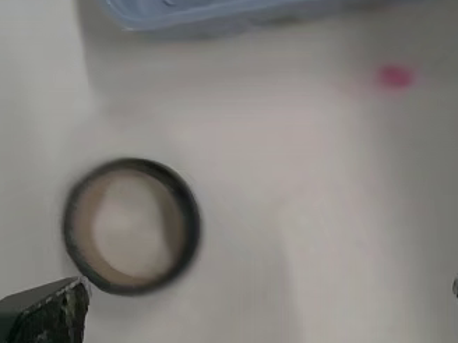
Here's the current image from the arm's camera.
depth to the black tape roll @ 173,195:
16 cm
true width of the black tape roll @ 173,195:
4 cm
